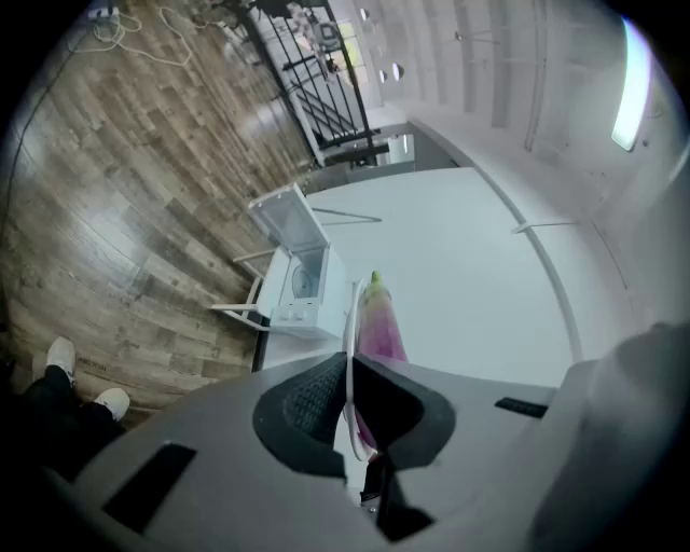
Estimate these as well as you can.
Operator: Give me the depth of the spot at pixel <258, 291>.
Robot: 1041 mm
Operator: In the actual world, the spot at pixel <322, 337> is how far from the spot at pixel <334, 159>?
Robot: 2754 mm
Operator: Distance of the spot at pixel <258, 291> relative to the spot at pixel <463, 272>?
Robot: 1345 mm
Operator: ok so the spot at pixel <416, 303> and the spot at pixel <334, 159>, which one is further away from the camera in this shot
Robot: The spot at pixel <334, 159>
Operator: How far is the spot at pixel <463, 272> from where the picture was taken?
Robot: 881 mm
Operator: Find the distance between the spot at pixel <463, 188> and the camera.
Robot: 1230 mm
Operator: I'd like the distance from the camera to the spot at pixel <322, 337>.
Robot: 820 mm
Operator: Is the spot at pixel <475, 361> less than 390 mm out from the lens? Yes or no?
Robot: No
